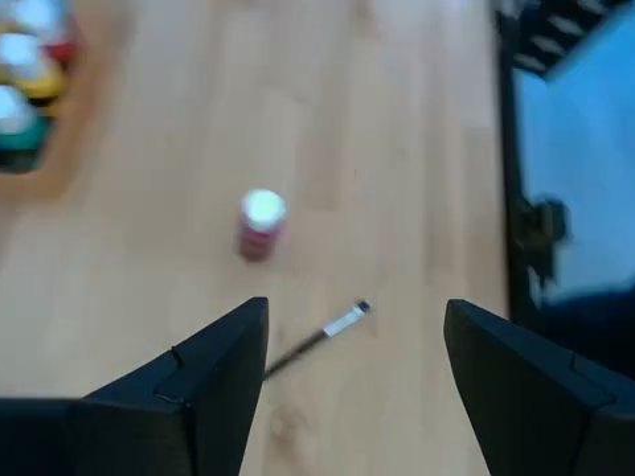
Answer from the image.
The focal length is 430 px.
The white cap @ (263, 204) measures 3.1 cm across.
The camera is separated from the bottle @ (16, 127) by 30.4 cm.
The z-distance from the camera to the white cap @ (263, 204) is 31.2 cm.
